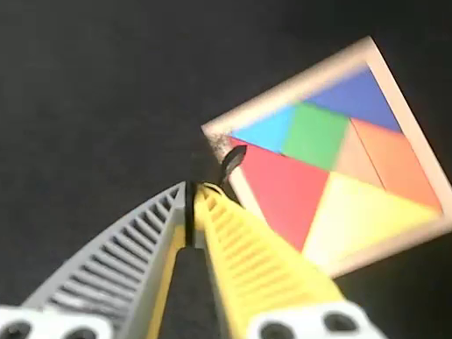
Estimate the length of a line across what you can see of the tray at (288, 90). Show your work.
Actual size ≈ 12.7 cm
Edge pixels: (286, 82), (380, 259)
Apparent size = sqrt((380 - 286)^2 + (259 - 82)^2) = 200 px
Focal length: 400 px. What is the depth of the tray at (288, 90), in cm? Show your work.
Distance = focal length * actual size / apparent size = 400 * 12.7 / 200 = 25.4 cm
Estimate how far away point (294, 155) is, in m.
0.26
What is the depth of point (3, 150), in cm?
29.7
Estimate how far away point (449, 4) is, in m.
0.24
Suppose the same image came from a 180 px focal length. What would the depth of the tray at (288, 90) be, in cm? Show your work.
Distance = focal length * actual size / apparent size = 180 * 12.7 / 200 = 11.4 cm
